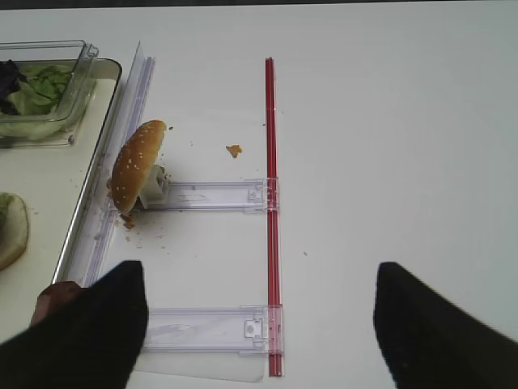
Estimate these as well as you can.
1. Current distance from fingertips to the crumb seen at <235, 150>?
Roughly 336 mm.
2. Where does the red strip sit, left or right, with respect to the gripper?
For the red strip, it's right.
3. how far is the pale bottom bun off the gripper centerline, left or right?
228 mm left or so.
